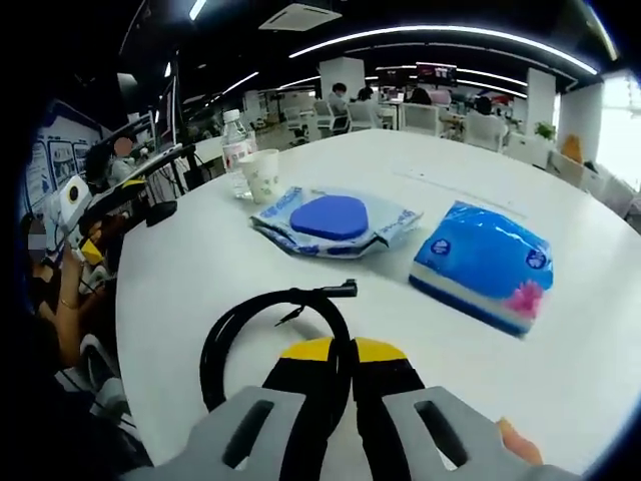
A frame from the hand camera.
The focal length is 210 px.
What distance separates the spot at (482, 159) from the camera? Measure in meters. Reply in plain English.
The distance from the camera to the spot at (482, 159) is 0.550m.
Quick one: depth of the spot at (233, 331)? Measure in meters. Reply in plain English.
Seen from the camera, the spot at (233, 331) lies at a depth of 0.154m.
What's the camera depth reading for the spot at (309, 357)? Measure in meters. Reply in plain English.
The camera sees the spot at (309, 357) at a depth of 0.084m.
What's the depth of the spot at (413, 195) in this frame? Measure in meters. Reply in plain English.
Judging by eye, the spot at (413, 195) is 0.344m from the camera.
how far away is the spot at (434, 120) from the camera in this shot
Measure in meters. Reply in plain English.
The distance between the lens and the spot at (434, 120) is 1.823m.
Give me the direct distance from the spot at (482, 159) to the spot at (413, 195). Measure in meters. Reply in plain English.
The 3D distance between the spot at (482, 159) and the spot at (413, 195) comes to 0.459m.
